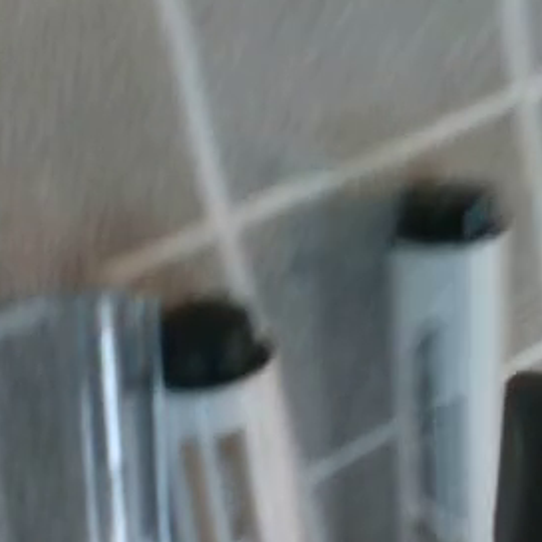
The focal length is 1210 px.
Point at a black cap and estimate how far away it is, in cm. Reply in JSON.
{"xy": [214, 349], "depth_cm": 16.4}
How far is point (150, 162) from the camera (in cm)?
16.8
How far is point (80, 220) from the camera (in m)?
0.166
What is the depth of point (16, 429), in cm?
16.9
